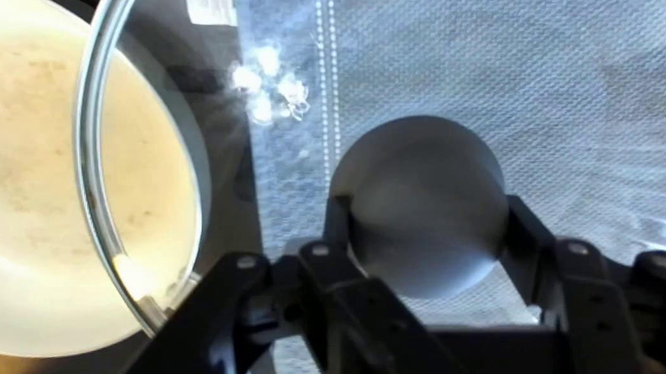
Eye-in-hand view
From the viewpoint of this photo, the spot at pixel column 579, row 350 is eight centimetres away.
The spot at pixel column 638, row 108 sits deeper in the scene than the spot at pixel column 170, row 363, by twenty-six centimetres.
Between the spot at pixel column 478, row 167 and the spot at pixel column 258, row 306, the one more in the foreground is the spot at pixel column 258, row 306.
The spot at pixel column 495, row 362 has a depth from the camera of nine centimetres.
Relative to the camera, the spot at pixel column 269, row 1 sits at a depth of thirty-two centimetres.
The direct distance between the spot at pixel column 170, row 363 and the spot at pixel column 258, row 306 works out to three centimetres.
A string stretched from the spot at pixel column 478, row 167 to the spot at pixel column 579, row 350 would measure eight centimetres.
